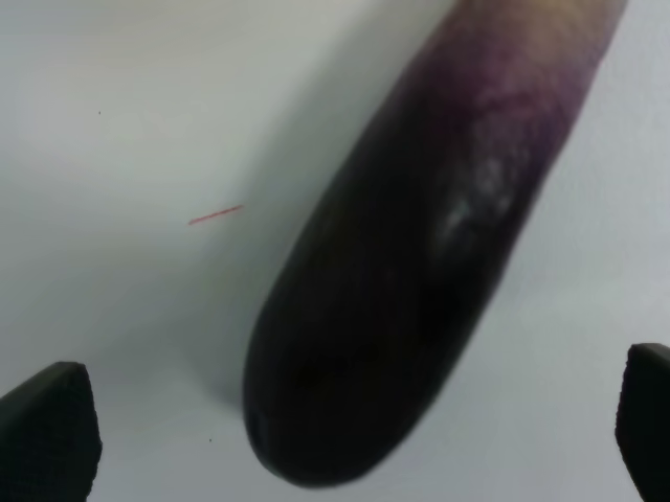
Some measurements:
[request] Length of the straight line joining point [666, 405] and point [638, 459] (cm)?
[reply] 1.5 cm
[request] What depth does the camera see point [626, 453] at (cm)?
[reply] 11.8 cm
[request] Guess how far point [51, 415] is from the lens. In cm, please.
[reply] 10.2 cm
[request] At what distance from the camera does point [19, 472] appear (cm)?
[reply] 9.3 cm
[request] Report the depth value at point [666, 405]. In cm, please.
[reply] 10.5 cm
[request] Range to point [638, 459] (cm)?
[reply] 11.4 cm
